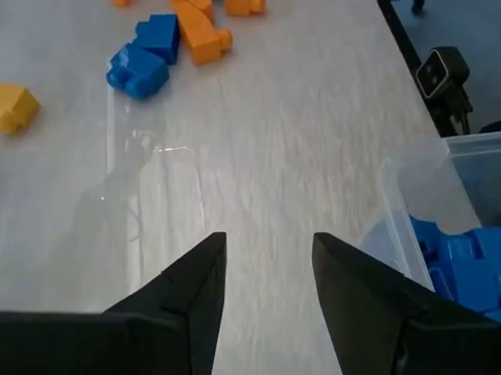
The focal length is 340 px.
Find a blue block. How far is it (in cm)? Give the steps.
Pixel: (157, 31)
Opposite edges: (134, 39), (179, 39)
Apparent span = 179 - 134 = 45 px
Real span ≈ 5.9 cm
Depth = focal length * real span / apparent span = 340 * 5.9 / 45 = 44.6 cm
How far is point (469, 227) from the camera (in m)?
0.344
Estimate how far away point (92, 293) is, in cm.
33.6
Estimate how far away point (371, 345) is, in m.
0.068
